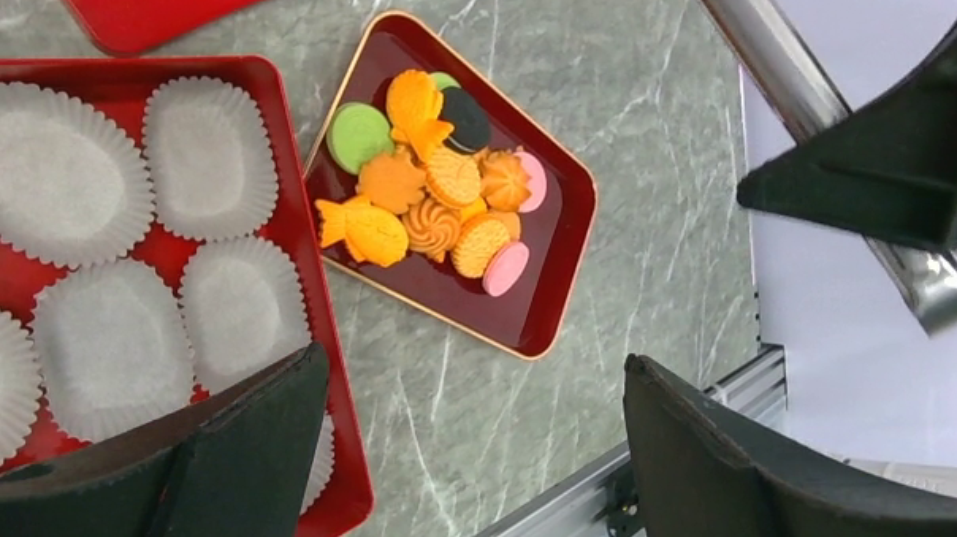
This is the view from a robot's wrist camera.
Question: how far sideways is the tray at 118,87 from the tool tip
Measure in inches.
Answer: 6.8 left

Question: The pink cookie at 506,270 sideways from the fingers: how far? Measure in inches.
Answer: 0.3 right

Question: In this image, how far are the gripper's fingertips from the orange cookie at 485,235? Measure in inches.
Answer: 11.2

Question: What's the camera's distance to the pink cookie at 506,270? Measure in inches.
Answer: 17.9

